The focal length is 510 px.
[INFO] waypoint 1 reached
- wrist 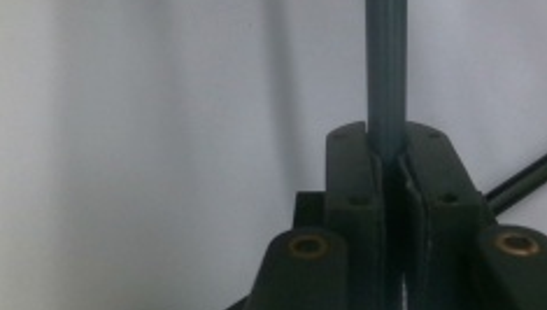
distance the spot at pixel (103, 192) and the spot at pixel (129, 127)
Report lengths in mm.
22 mm.
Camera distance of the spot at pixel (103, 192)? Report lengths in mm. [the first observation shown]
161 mm.
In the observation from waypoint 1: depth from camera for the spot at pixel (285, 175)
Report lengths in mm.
158 mm.
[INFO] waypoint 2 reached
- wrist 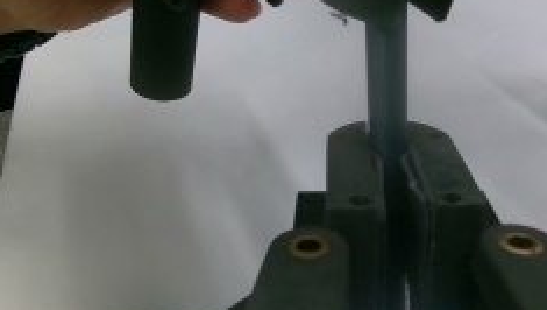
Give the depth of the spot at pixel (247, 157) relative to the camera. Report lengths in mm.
267 mm.
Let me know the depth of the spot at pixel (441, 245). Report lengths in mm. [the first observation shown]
70 mm.
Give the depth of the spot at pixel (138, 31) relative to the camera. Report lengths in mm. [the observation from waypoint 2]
192 mm.
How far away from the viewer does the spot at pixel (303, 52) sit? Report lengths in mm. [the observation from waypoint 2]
339 mm.
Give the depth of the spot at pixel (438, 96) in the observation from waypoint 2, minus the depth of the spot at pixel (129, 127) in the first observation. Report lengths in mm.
105 mm.
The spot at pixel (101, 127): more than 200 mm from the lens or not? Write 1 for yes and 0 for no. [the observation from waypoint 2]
1
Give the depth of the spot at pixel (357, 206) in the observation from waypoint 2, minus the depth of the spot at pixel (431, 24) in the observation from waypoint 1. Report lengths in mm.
-103 mm.
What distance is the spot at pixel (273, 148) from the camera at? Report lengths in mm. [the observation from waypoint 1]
162 mm.
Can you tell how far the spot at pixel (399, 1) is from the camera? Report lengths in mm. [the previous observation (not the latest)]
79 mm.
